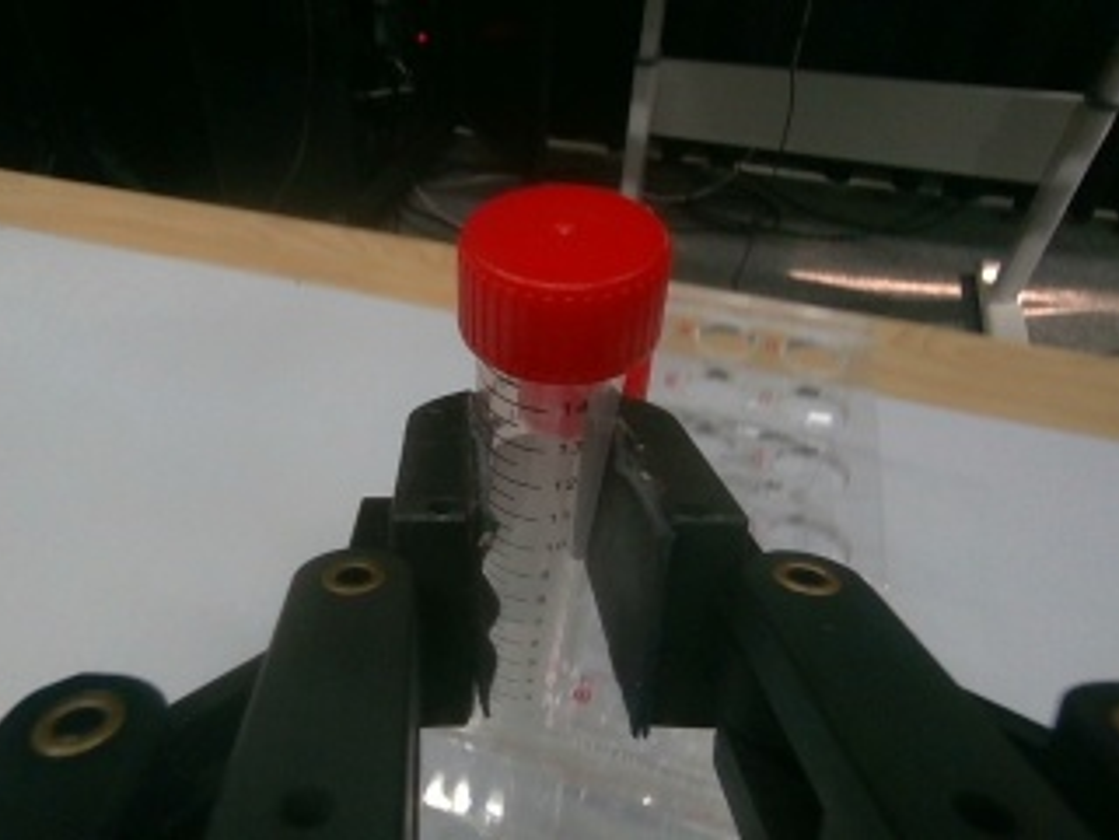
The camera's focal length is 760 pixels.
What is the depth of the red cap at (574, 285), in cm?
6.0
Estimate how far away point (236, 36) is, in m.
1.36
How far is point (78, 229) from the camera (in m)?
0.47
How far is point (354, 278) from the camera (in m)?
0.42
